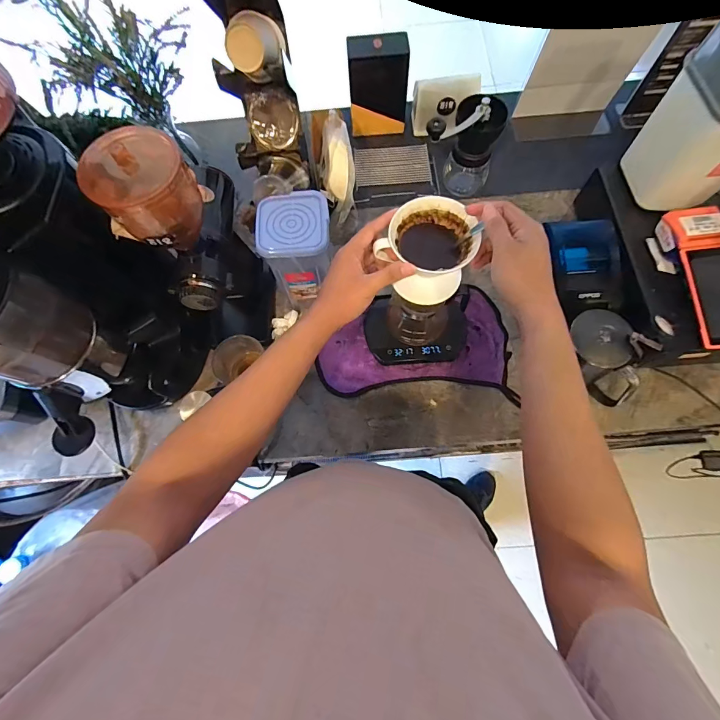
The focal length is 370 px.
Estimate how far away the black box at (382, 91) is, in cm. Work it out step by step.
Edge pixels: (377, 34), (383, 136)
Real size: about 20.9 cm
Apparent size = sqrt((383 - 377)^2 + (136 - 34)^2) = 102 px
Distance = focal length * real size / apparent size = 370 * 20.9 / 102 = 75.8 cm
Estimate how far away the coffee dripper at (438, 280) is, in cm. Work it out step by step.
Edge pixels: (460, 202), (397, 294)
Real size: about 15.1 cm
Apparent size = sqrt((460 - 397)^2 + (294 - 202)^2) = 112 px
Distance = focal length * real size / apparent size = 370 * 15.1 / 112 = 49.9 cm
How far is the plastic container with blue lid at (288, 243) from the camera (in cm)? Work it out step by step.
Edge pixels: (296, 191), (300, 311)
Real size: about 19.4 cm
Apparent size = sqrt((300 - 296)^2 + (311 - 191)^2) = 120 px
Distance = focal length * real size / apparent size = 370 * 19.4 / 120 = 59.8 cm
